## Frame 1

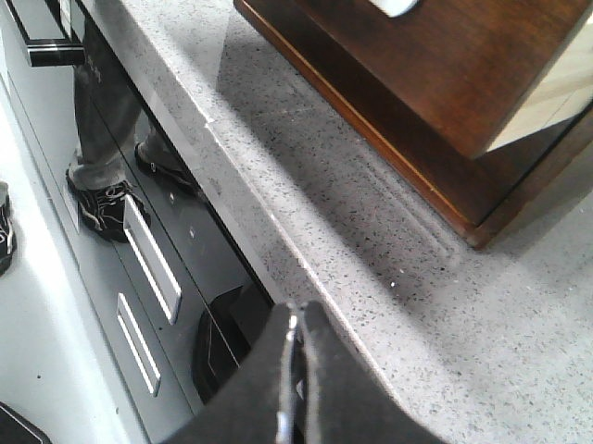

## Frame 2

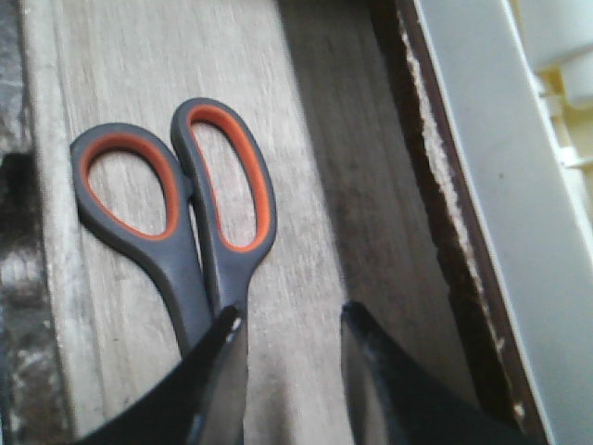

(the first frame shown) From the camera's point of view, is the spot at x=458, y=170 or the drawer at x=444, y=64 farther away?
the spot at x=458, y=170

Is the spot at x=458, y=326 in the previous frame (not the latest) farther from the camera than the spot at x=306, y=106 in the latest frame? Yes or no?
yes

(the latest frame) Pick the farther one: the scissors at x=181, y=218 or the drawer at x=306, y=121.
the drawer

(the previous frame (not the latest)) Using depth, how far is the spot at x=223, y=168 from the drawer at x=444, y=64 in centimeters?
approx. 18.2 centimeters

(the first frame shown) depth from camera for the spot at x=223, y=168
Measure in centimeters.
approx. 32.6 centimeters

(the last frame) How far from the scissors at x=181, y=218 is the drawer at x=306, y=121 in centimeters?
approx. 8.9 centimeters

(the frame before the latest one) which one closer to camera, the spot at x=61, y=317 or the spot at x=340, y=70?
the spot at x=340, y=70

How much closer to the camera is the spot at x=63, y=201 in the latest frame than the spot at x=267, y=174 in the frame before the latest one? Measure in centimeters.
19.0 centimeters

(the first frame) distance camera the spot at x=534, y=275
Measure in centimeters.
approx. 33.4 centimeters

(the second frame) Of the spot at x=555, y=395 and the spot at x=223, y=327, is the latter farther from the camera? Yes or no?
no

